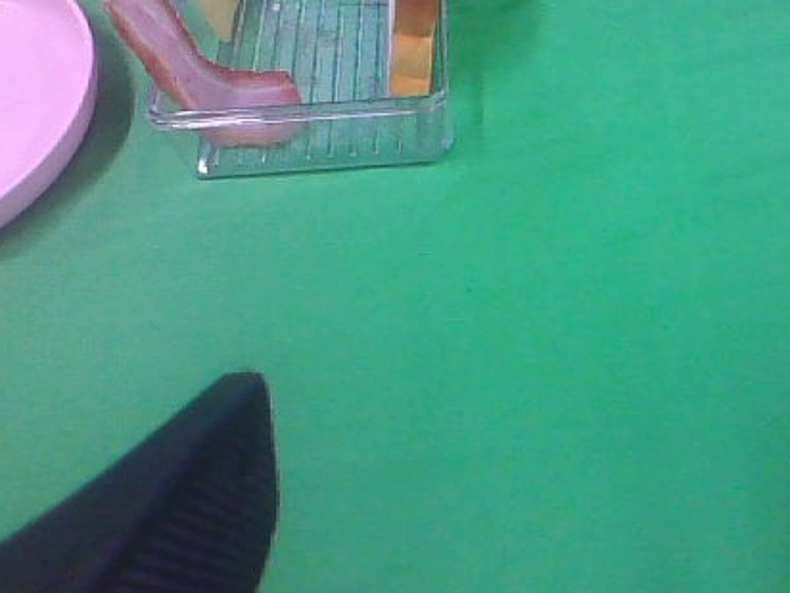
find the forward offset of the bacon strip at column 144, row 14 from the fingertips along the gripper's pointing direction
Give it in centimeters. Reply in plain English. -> The approach-axis offset between the TCP and the bacon strip at column 144, row 14 is 32.6 centimeters.
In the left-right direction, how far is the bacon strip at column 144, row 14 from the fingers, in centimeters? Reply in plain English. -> Seen from the wrist camera, the bacon strip at column 144, row 14 is offset from the fingertips by 16.1 centimeters to the left.
